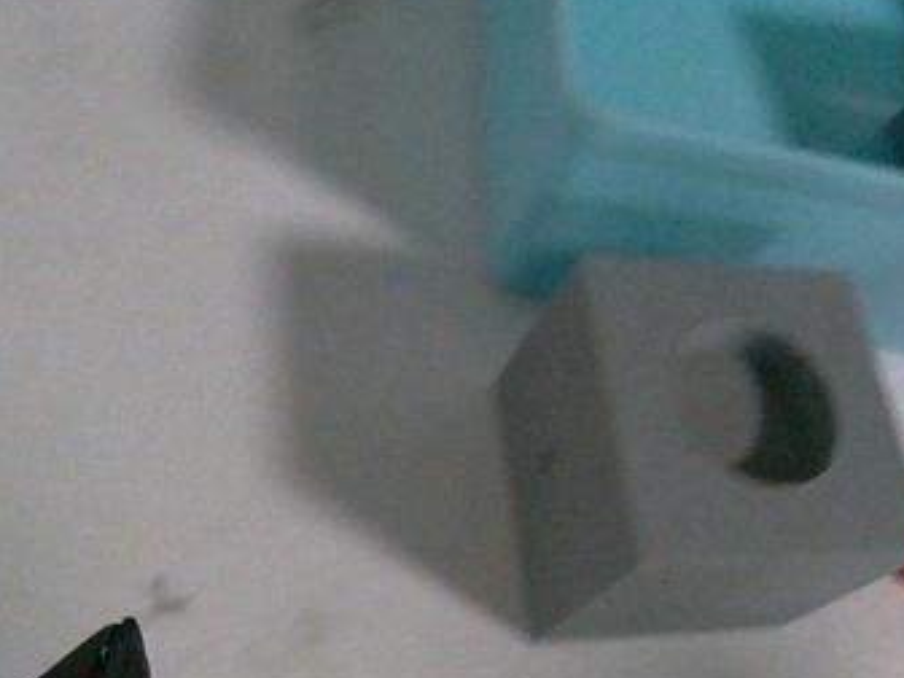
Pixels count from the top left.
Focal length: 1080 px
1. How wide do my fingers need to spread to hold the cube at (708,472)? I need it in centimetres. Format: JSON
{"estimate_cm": 11.4}
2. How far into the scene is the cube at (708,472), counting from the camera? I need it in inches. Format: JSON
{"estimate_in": 10.8}
